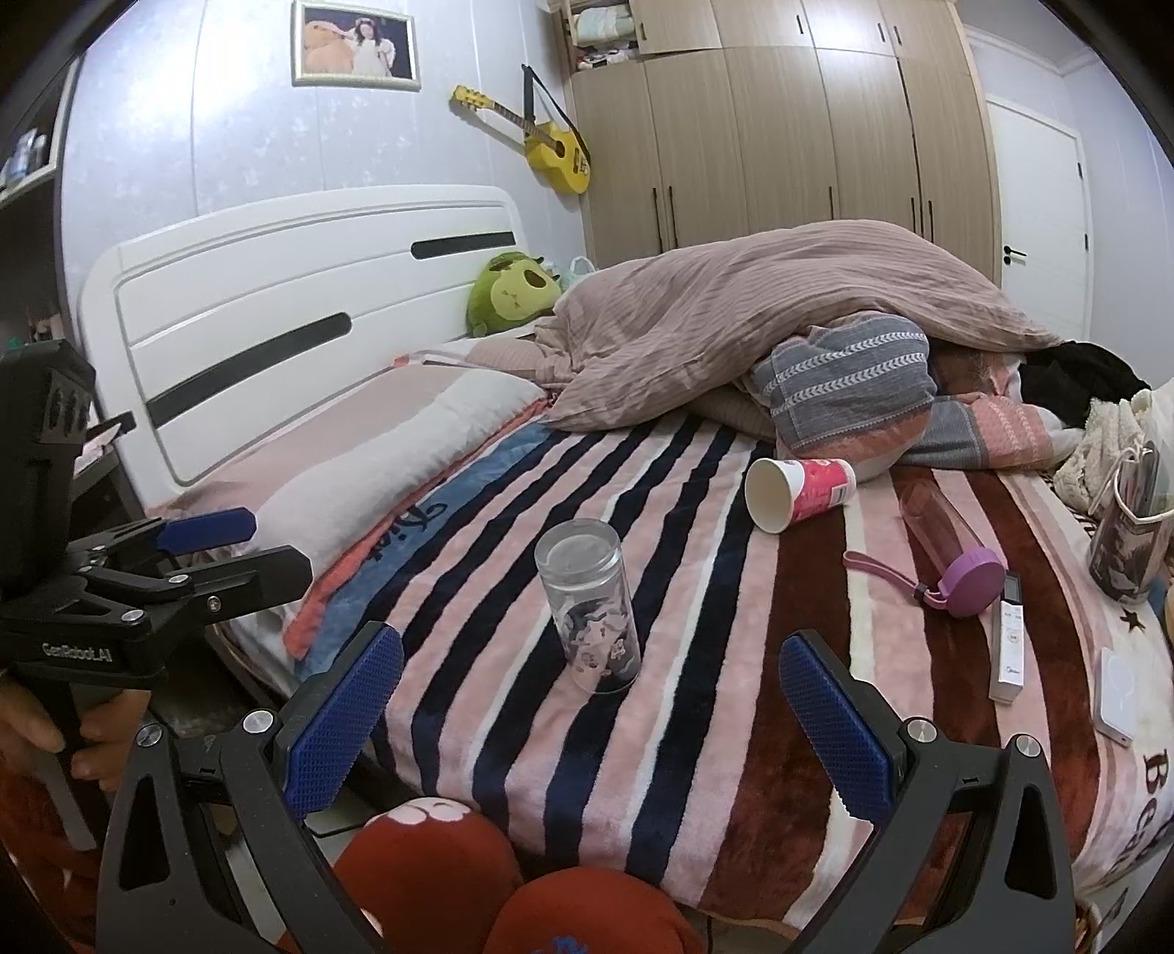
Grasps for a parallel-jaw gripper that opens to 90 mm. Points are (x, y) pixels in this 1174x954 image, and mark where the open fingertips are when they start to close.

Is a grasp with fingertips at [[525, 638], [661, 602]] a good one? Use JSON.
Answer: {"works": false, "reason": "misses"}

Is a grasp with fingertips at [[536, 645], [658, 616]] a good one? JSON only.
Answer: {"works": false, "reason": "misses"}

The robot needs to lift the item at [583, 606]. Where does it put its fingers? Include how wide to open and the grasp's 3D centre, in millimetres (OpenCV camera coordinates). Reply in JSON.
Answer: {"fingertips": [[529, 590], [638, 564]], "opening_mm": 78, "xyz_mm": [-1, 53, 310]}

